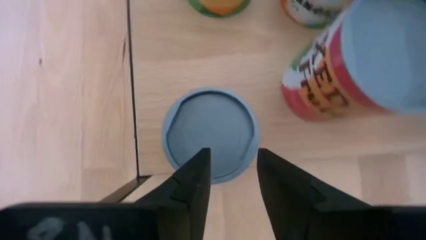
How much more must the gripper move forward for its fingers to be level with the red-labelled can located at [353, 61]? Give it in cm. Digits only. -> 0.8
I want to know how far the pale-blue-topped can located at [211, 130] is from the camera. Give it in cm. Digits only. -> 14.8
How far do the fingertips need to slide left or right to match up with the red-labelled can located at [353, 61]? Give it in cm. -> right 5.5
left or right of the gripper, the pale-blue-topped can located at [211, 130]? -> left
